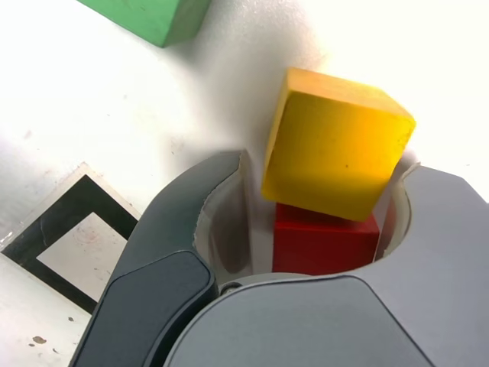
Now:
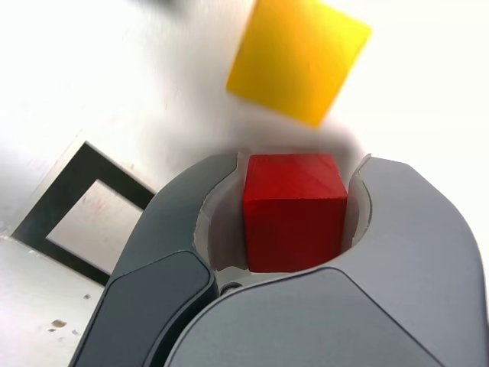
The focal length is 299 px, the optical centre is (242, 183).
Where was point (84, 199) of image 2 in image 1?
[78, 228]
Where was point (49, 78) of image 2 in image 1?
[56, 109]
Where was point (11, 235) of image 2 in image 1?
[2, 251]
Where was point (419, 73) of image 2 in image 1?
[447, 154]
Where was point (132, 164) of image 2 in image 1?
[130, 203]
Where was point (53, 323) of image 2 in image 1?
[34, 339]
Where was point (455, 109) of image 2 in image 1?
[482, 196]
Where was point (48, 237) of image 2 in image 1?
[38, 258]
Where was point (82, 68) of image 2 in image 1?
[90, 104]
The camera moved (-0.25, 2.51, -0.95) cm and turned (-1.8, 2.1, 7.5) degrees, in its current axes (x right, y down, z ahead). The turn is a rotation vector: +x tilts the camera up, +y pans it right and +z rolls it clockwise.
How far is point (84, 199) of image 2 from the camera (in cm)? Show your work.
In image 1: (78, 228)
Lens distortion: small
Without the rotation = (78, 228) rotated by (1.8, -2.1, -7.5) degrees = (71, 241)
Parallax in y = 241 - 199 = 42 px
Pixels from centre = 241 - 183 = 58 px
Depth = (focal length * move down - pixels from centre * move ahead) / parallax = (299 * 2.51 - 58 * (-0.95)) / 42 = (750.49 - (-55.1)) / 42 = 805.59 / 42 = 19.2 cm
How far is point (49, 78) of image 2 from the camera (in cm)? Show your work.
In image 1: (56, 109)
Lens distortion: small
Without the rotation = (56, 109) rotated by (1.8, -2.1, -7.5) degrees = (30, 124)
Parallax in y = 124 - 78 = 46 px
Pixels from centre = 124 - 183 = -59 px
Depth = (focal length * move down - pixels from centre * move ahead) / parallax = (299 * 2.51 - (-59) * (-0.95)) / 46 = (750.49 - 56.05) / 46 = 694.44 / 46 = 15.1 cm
